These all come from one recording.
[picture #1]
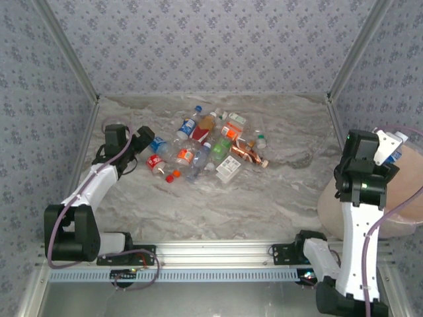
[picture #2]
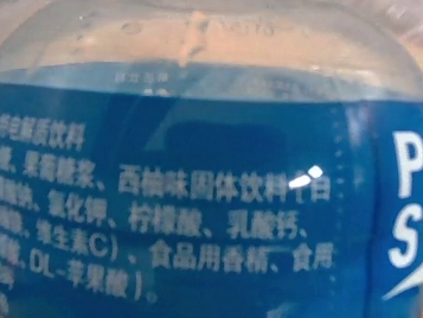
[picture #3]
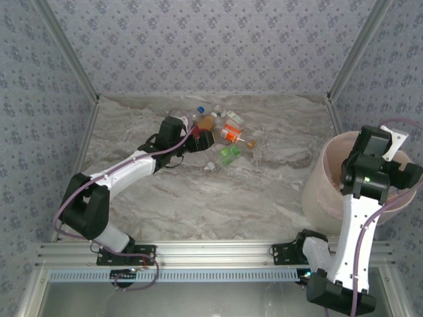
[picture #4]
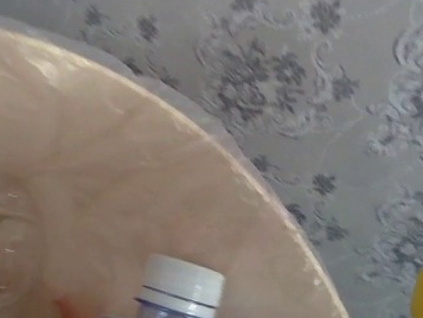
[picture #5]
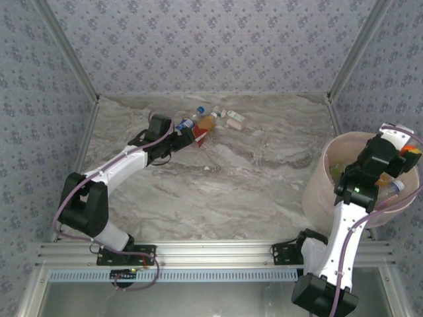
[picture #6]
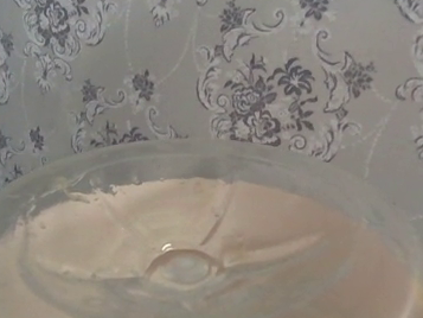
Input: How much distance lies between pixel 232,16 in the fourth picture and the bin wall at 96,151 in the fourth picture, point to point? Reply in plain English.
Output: Just about 0.082 m.
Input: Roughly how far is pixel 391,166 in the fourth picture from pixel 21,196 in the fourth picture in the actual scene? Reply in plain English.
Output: I'd say 0.170 m.
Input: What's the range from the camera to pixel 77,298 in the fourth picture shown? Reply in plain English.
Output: I'd say 0.247 m.
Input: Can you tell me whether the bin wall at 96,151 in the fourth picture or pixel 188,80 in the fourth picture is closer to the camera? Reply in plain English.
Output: The bin wall at 96,151 in the fourth picture sits closer.
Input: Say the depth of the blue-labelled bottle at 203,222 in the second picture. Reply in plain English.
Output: 0.053 m from the camera.
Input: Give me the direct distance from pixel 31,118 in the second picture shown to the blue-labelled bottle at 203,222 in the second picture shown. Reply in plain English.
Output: Roughly 0.026 m.
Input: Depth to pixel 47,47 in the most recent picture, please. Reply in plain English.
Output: It's roughly 0.229 m from the lens.
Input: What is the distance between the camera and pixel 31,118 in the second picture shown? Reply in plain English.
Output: Pixel 31,118 in the second picture shown sits about 0.058 m away.
